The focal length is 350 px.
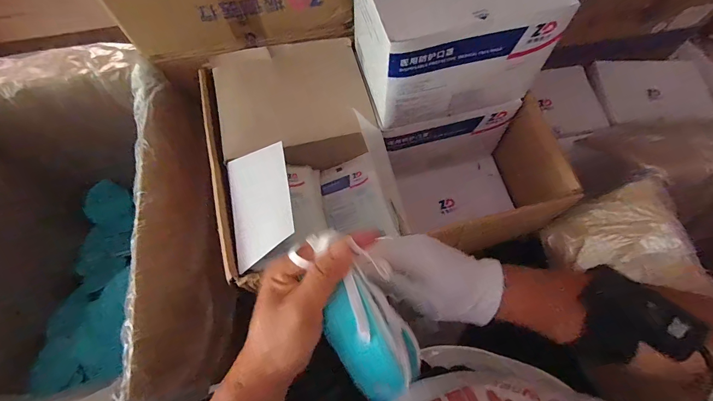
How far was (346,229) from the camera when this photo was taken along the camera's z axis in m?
0.641

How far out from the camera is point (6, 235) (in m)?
0.741

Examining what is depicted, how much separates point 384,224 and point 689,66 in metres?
0.959

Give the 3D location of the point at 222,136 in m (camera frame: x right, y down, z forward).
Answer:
(-0.225, -0.107, 0.590)

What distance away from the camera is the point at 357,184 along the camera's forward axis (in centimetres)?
67.5

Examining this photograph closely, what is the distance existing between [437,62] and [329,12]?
274 mm

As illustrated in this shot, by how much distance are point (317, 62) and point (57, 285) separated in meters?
0.801

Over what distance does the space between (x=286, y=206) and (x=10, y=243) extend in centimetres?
67.8

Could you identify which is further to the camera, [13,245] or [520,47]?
[13,245]

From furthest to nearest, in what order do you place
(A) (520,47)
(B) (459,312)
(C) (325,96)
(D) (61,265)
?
1. (D) (61,265)
2. (C) (325,96)
3. (A) (520,47)
4. (B) (459,312)

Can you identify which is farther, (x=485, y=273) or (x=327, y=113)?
(x=327, y=113)

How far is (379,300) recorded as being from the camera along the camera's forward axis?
0.241m

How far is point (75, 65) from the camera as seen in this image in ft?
2.127

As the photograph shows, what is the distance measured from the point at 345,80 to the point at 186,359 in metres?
0.541

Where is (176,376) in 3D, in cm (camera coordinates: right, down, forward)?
(-25.3, 24.7, 49.5)

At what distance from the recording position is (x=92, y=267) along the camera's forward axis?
0.948 meters

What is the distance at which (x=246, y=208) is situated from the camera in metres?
0.538

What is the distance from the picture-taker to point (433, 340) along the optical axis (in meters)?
0.464

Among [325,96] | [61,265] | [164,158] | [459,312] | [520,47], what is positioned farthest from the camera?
[61,265]

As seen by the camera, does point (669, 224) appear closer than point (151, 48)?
Yes

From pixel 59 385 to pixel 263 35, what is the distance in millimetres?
792

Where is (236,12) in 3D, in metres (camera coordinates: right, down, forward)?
(-0.207, -0.325, 0.607)

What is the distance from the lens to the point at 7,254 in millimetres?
737
